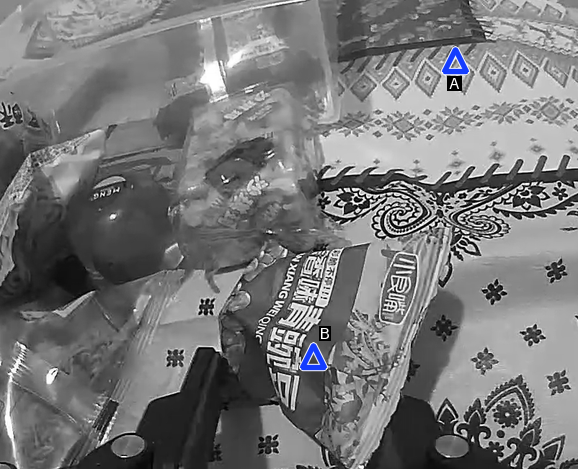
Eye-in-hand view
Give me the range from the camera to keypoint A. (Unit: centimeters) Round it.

21

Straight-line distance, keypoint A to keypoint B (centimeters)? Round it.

19

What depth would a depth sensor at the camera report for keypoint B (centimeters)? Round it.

10

